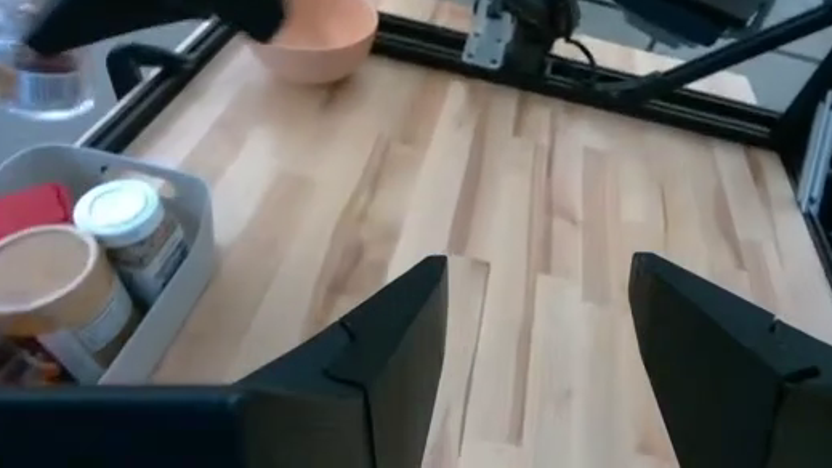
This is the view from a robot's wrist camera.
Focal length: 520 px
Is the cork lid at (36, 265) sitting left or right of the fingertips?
Left.
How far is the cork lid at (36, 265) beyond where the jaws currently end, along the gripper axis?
Around 15.2 cm.
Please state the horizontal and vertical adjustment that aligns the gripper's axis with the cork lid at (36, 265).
26.2 cm to the left, 8.2 cm down.
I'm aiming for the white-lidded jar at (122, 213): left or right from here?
Left.
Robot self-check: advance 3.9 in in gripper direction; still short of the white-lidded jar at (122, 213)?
Yes.
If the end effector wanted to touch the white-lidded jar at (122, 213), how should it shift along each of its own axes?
24.0 cm to the left, 7.0 cm down, 19.3 cm forward.
